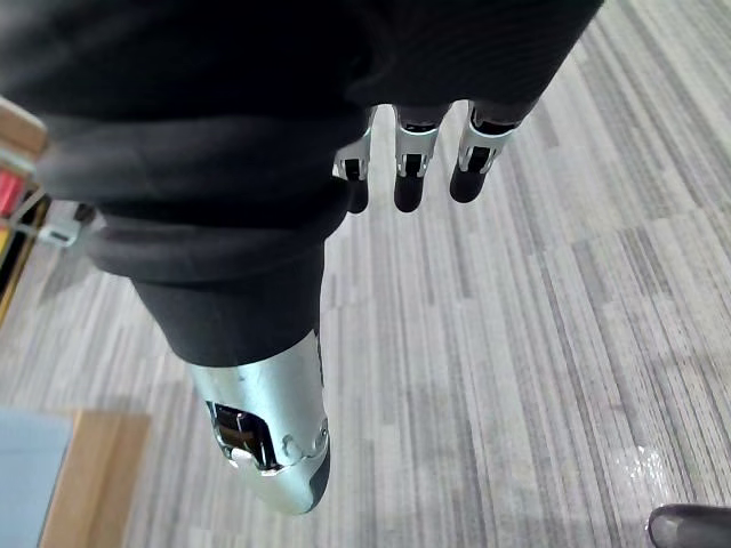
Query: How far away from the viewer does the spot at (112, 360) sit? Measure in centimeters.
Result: Its depth is about 133.1 cm.
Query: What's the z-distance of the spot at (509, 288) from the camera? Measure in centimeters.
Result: Depth: 65.3 cm.
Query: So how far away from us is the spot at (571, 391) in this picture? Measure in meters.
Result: It's roughly 0.536 m from the lens.
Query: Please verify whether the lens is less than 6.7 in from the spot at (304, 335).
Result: yes
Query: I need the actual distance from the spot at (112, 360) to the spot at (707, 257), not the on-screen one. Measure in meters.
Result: approx 1.708 m
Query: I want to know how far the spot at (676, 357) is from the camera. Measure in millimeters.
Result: Roughly 494 mm from the viewpoint.
